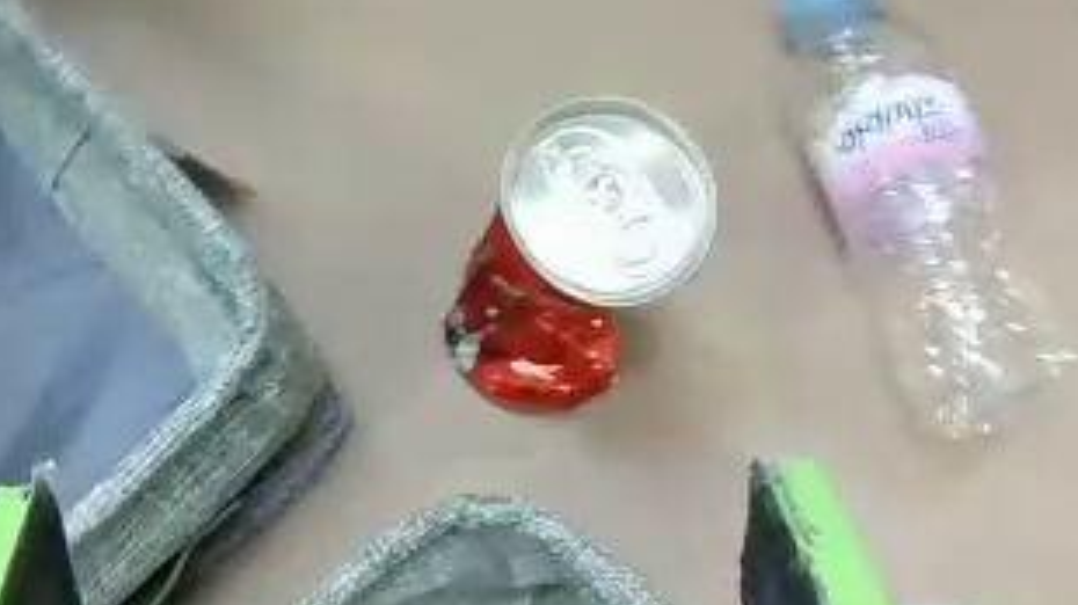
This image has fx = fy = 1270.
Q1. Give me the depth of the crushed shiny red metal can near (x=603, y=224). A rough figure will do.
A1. 29 centimetres.

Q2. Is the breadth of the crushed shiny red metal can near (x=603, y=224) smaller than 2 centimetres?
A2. No.

